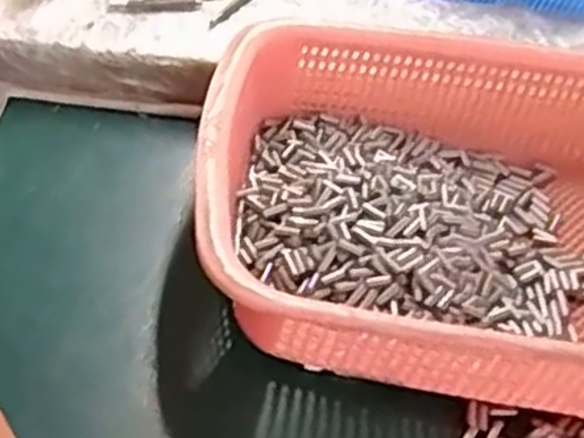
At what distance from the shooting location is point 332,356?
1.343 ft

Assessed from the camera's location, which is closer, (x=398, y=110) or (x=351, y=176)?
(x=351, y=176)

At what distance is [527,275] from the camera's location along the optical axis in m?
0.49

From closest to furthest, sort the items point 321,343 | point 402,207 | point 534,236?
1. point 321,343
2. point 402,207
3. point 534,236

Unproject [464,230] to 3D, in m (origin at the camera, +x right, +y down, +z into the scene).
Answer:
(0.086, 0.004, 0.478)

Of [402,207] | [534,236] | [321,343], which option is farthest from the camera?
[534,236]

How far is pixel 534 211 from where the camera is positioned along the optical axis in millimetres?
527

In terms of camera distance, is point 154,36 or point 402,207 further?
point 154,36

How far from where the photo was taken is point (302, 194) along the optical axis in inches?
18.26

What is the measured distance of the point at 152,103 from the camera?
0.53 m

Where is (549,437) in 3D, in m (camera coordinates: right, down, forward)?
(0.110, 0.095, 0.428)

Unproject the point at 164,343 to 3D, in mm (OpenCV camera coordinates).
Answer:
(-65, 62, 432)

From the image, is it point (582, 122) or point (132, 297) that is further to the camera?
point (582, 122)

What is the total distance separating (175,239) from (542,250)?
0.651 feet

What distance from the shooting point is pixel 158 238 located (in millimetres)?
462

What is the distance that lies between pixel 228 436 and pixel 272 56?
0.22 m

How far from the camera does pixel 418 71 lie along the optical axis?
523 mm

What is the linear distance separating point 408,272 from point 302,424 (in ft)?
0.29

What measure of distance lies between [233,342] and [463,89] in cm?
21.2

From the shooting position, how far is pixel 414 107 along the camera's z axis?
54.0 cm

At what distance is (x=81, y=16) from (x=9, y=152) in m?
0.10

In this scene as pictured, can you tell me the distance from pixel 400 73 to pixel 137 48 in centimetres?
15.8

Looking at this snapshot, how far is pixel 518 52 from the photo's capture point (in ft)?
1.72
